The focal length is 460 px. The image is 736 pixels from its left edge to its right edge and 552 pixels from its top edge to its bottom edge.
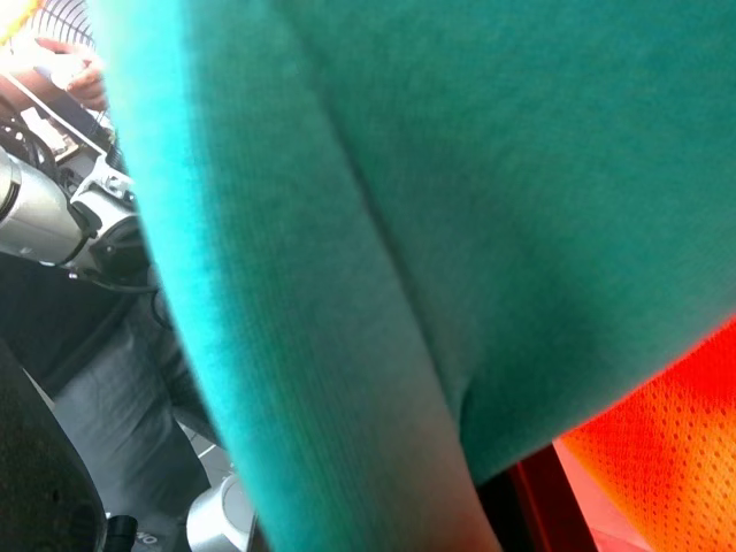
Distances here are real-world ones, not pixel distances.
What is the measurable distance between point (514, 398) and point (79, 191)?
0.366 metres

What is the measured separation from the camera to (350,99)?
0.056 metres

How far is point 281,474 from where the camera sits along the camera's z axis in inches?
2.00

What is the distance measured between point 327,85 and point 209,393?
4.0cm

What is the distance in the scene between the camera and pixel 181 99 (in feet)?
0.162

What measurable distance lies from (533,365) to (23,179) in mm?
341

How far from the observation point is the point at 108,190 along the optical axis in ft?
1.156

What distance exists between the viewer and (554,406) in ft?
0.227

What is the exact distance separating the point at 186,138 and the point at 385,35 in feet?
0.089

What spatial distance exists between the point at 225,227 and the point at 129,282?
0.403m

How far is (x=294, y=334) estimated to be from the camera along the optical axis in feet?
0.170

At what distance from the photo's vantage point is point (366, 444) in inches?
2.06

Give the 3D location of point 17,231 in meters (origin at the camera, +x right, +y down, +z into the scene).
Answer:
(-0.224, -0.029, 0.292)

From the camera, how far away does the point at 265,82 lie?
0.051 meters

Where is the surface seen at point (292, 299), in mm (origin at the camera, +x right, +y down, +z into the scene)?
(-8, 3, 52)

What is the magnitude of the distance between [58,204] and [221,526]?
0.274 m

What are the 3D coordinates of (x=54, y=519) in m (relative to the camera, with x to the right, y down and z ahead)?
(-0.131, 0.104, 0.191)

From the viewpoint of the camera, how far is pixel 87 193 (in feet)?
1.129
